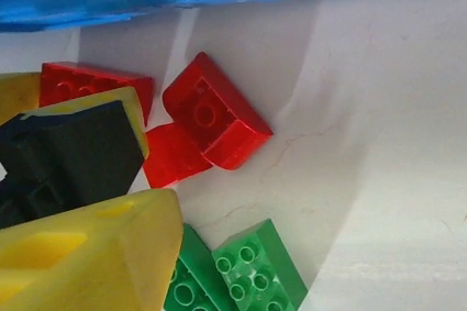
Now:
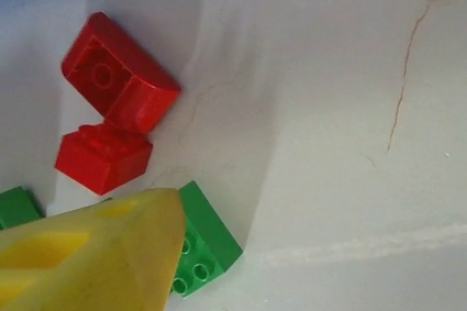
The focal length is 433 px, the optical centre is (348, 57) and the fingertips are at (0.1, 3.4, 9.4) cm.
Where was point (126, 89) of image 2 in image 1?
[228, 131]
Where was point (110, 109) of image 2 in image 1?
[208, 147]
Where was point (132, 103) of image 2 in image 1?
[230, 143]
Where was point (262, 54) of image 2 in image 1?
[357, 113]
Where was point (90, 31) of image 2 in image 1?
[198, 71]
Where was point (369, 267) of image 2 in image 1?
out of view
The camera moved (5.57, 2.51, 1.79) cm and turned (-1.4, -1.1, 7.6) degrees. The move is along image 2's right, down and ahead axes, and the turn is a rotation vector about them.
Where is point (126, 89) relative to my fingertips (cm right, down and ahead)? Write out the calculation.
In image 1: (228, 131)
Lens distortion: small
Without the rotation = (228, 131) rotated by (1.4, 1.1, -7.6) degrees = (247, 134)
Parallax in x = 247 - 126 = 121 px
Pixels from centre = 247 - 348 = -101 px
Depth = (focal length · move right - pixels from centre · move ahead) / parallax = (433 · 5.57 - (-101) · 1.79) / 121 = (2411.81 - (-180.79)) / 121 = 2592.6 / 121 = 21.4 cm
Right of the camera = (x - centre x) · depth / focal length = (126 - 348) · 21.4 / 433 = -11.0 cm
Down from the camera = (y - centre y) · depth / focal length = (89 - 57) · 21.4 / 433 = 1.6 cm
From the fingertips = (right, down, depth) - fingertips = (-11.0, 1.6, 21.4) - (0.1, 3.4, 9.4) = (-11.1, -1.8, 12.0) cm
Would the fingertips close on that exact spot? no
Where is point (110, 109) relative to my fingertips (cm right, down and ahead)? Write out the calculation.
In image 1: (208, 147)
Lens distortion: small
Without the rotation = (208, 147) rotated by (1.4, 1.1, -7.6) degrees = (230, 153)
Parallax in x = 230 - 110 = 120 px
Pixels from centre = 230 - 348 = -118 px
Depth = (focal length · move right - pixels from centre · move ahead) / parallax = (433 · 5.57 - (-118) · 1.79) / 120 = (2411.81 - (-211.22)) / 120 = 2623.03 / 120 = 21.9 cm
Right of the camera = (x - centre x) · depth / focal length = (110 - 348) · 21.9 / 433 = -12.0 cm
Down from the camera = (y - centre y) · depth / focal length = (109 - 57) · 21.9 / 433 = 2.6 cm
From the fingertips = (right, down, depth) - fingertips = (-12.0, 2.6, 21.9) - (0.1, 3.4, 9.4) = (-12.1, -0.8, 12.5) cm
Would the fingertips close on that exact spot? no
